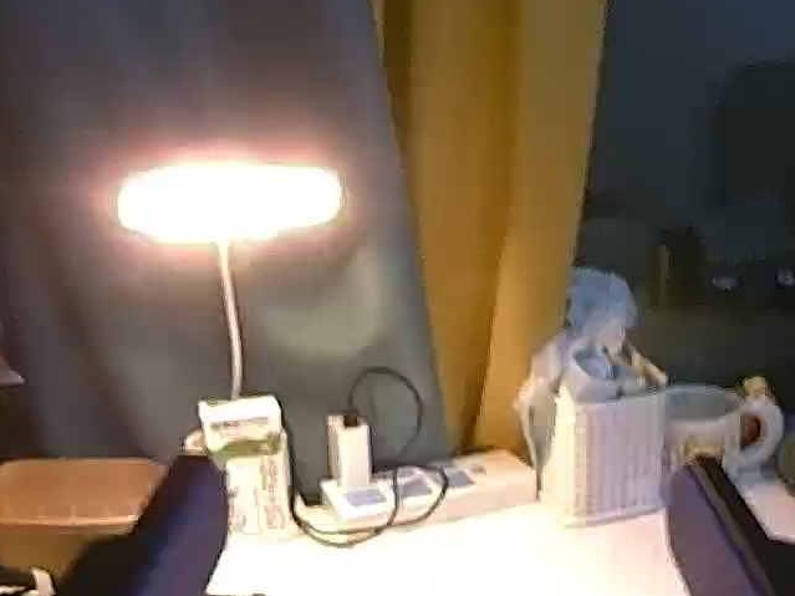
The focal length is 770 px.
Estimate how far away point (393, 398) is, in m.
0.671
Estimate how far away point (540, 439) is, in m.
0.662
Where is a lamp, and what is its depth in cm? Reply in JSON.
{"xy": [194, 203], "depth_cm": 48.9}
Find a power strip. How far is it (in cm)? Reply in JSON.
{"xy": [484, 483], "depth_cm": 67.0}
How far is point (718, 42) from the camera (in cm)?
93.1
